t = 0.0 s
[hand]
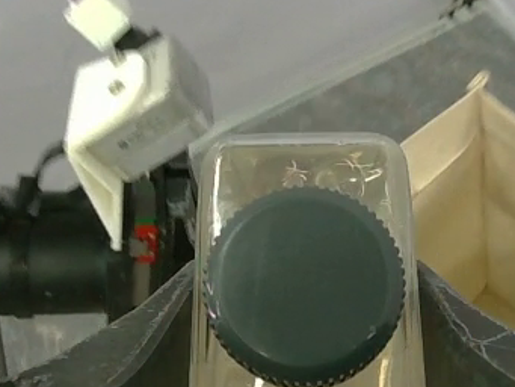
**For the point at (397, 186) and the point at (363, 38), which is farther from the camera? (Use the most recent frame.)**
The point at (363, 38)

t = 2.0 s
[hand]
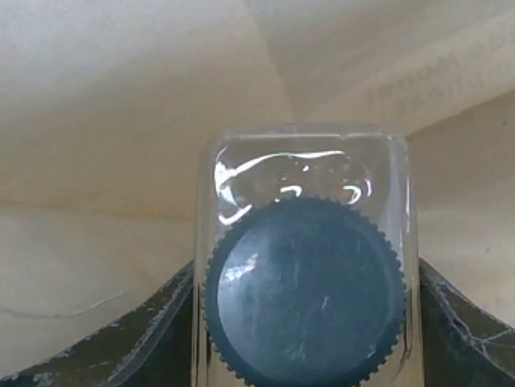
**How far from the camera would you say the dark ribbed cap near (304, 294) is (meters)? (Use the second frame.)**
0.099 metres

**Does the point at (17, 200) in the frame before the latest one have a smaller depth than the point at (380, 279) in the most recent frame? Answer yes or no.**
No

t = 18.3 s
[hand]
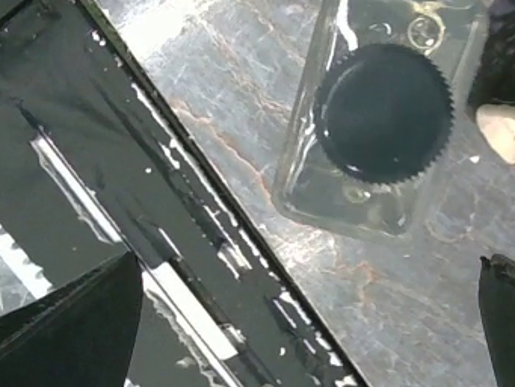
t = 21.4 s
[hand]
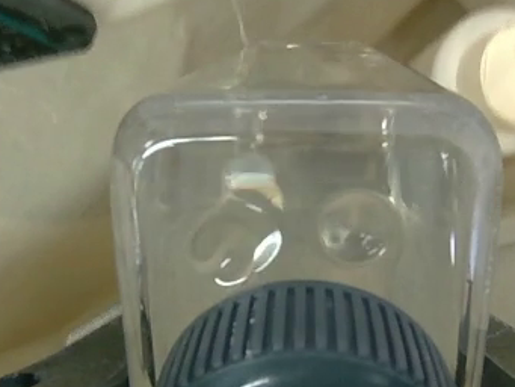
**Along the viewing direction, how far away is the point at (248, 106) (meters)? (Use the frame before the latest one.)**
0.327 metres

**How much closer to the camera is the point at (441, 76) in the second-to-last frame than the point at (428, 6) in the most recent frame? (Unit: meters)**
0.229 metres

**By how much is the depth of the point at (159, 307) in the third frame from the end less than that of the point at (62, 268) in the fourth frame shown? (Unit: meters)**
0.138 metres

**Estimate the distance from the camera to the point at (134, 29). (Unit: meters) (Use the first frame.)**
0.234 metres

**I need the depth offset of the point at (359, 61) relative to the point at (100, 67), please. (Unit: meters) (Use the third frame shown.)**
-0.188 metres

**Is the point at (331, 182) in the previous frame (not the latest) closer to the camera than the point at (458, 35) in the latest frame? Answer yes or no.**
Yes

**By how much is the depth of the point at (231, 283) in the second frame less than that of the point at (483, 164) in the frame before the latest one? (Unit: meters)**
0.216 metres

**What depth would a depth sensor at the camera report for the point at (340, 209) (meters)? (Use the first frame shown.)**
0.100 metres

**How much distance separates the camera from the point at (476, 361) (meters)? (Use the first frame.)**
0.081 metres

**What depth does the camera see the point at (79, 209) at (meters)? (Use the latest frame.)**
0.233 metres

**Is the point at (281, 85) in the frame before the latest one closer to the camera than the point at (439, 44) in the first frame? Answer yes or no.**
Yes

